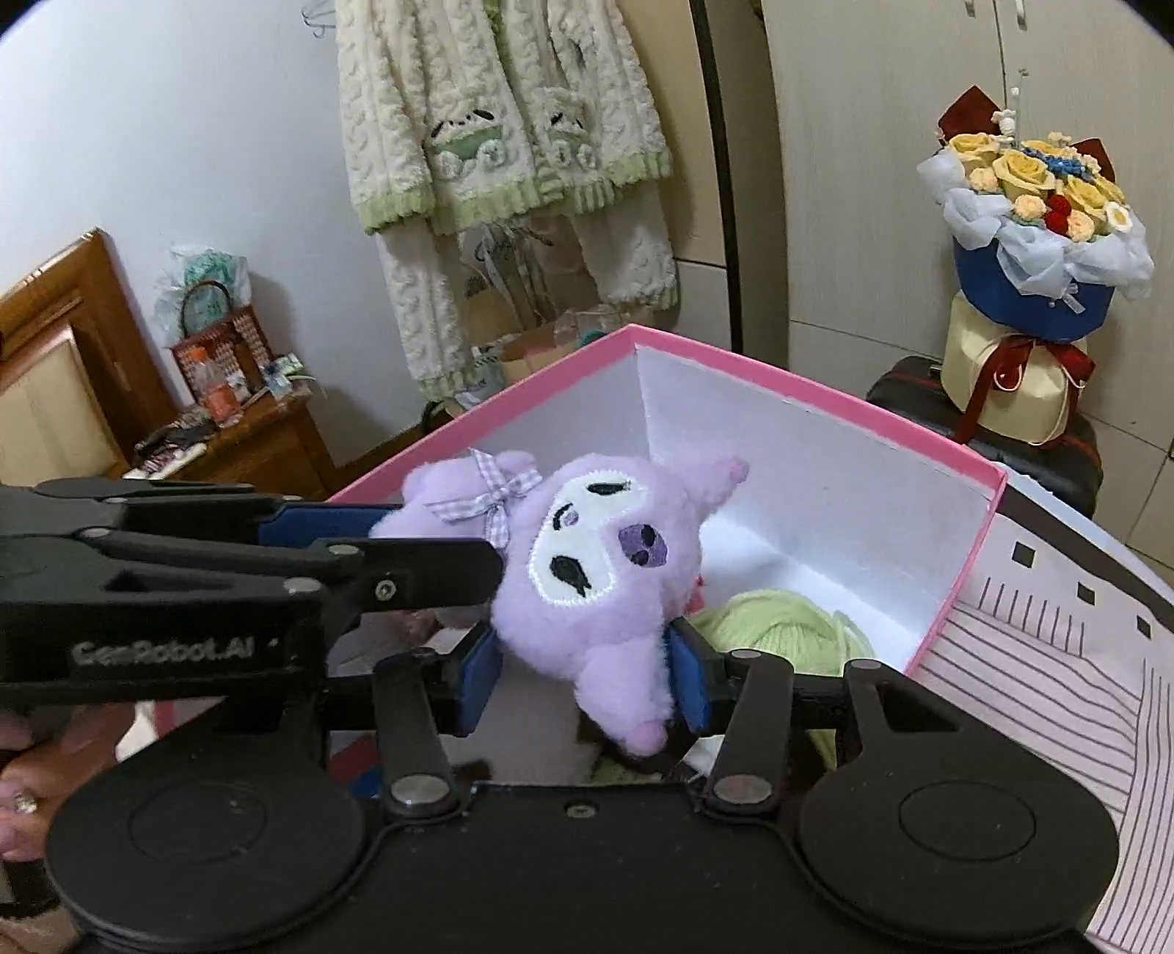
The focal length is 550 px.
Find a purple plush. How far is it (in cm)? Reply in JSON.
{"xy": [605, 541], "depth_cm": 13.8}
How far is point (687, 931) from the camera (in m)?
0.036
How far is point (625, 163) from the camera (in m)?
0.808
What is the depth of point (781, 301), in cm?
104.7
